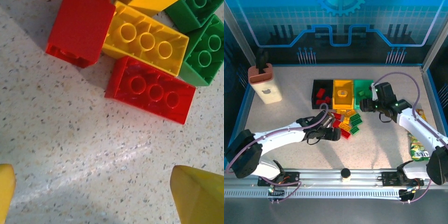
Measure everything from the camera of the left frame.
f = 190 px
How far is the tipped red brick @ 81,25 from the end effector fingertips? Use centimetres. roughly 8.4 cm
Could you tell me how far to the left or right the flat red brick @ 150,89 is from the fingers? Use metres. right: 0.043 m
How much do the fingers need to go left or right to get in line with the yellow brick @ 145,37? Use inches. right: 1.5 in
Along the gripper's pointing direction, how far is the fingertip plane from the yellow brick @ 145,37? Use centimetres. roughly 8.1 cm
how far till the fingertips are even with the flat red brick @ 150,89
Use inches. roughly 2.7 in
